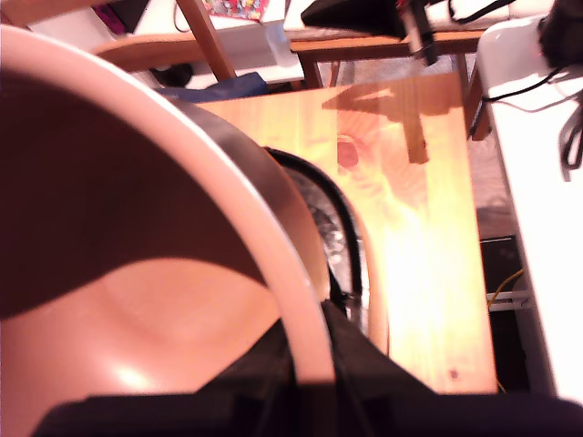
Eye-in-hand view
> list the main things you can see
bowl, wooden tabletop, white surfaces, dark gripper fingers, black cables, wooden bars
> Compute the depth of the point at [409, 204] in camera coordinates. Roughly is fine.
18 inches
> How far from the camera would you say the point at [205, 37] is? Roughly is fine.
27 inches
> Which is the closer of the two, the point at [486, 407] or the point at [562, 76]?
the point at [486, 407]
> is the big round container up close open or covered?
It's open, with its inside visible.
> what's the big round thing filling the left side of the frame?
It looks like a bowl with a pale pinkish rim, very close to the camera.
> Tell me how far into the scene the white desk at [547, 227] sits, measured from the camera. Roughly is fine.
16 inches
